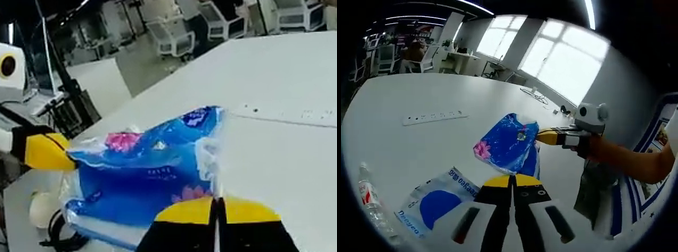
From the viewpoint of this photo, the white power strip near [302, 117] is 400 millimetres away.
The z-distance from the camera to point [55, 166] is 191 millimetres.
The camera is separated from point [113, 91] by 2223 millimetres.
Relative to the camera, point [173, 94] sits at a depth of 761 millimetres.
